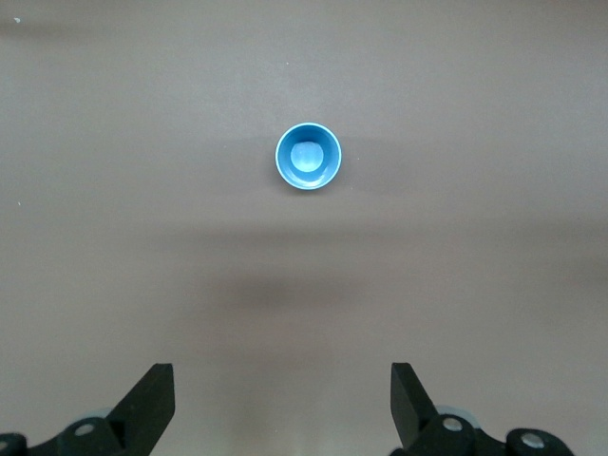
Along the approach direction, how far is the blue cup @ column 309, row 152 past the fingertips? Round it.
About 38cm
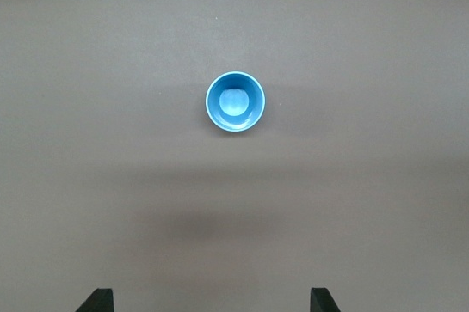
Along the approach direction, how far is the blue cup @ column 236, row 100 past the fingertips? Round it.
About 38cm
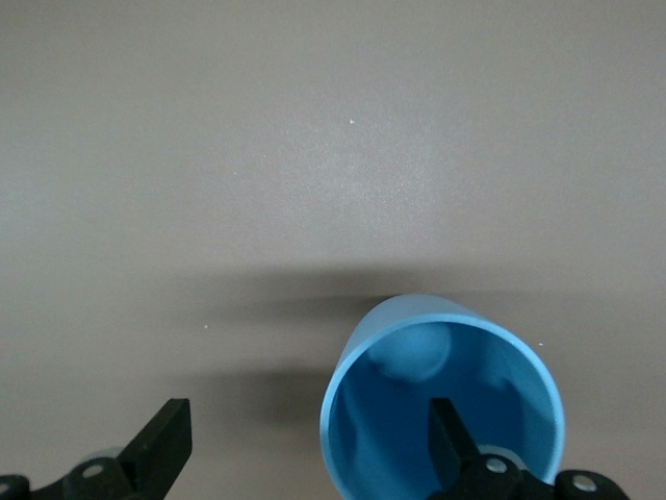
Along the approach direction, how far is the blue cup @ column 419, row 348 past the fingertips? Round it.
About 7cm
